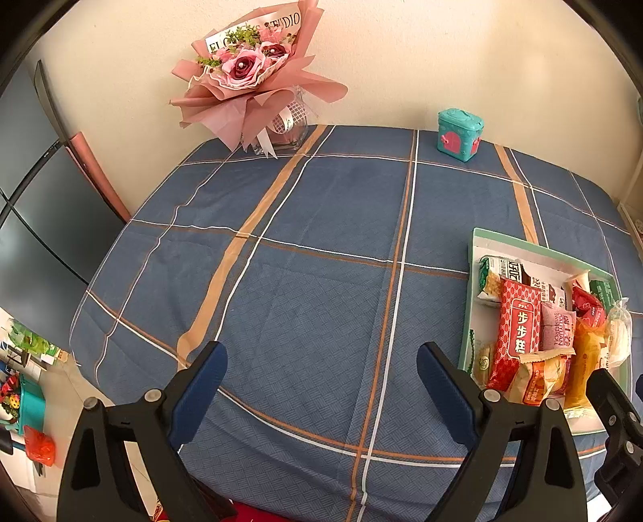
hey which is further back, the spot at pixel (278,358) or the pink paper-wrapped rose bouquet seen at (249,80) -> pink paper-wrapped rose bouquet seen at (249,80)
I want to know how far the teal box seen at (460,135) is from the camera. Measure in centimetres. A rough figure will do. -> 34
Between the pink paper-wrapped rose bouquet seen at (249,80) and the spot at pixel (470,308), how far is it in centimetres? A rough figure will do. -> 44
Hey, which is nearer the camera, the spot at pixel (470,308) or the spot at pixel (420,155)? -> spot at pixel (470,308)
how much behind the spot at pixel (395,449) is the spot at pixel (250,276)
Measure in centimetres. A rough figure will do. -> 14
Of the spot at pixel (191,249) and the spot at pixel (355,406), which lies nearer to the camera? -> spot at pixel (355,406)
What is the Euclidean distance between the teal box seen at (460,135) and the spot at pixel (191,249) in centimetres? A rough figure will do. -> 51
